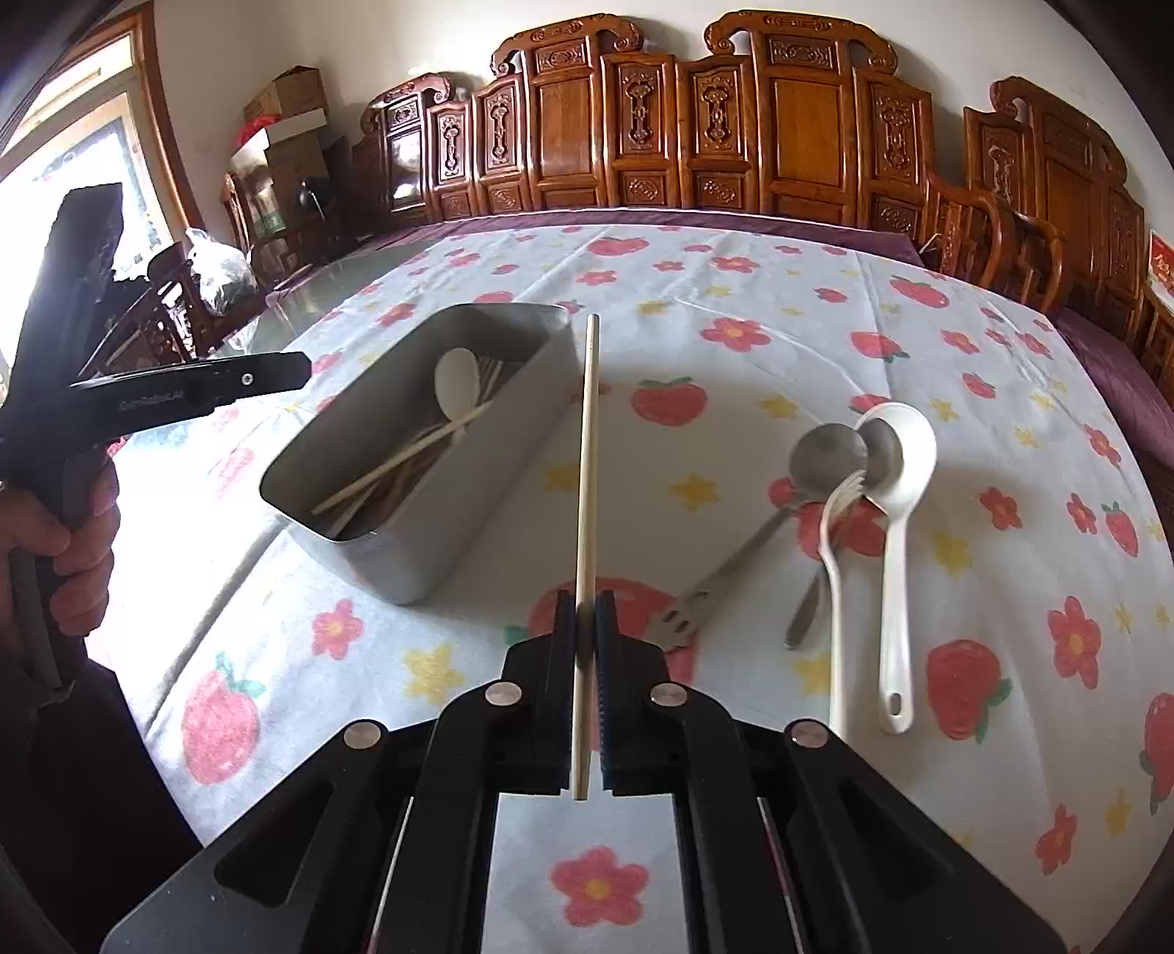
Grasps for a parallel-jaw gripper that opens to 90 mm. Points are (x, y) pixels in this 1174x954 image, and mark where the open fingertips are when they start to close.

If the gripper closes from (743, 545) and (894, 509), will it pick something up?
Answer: No

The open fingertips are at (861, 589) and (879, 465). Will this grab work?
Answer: No

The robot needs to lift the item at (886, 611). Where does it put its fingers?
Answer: [[800, 564], [922, 550]]

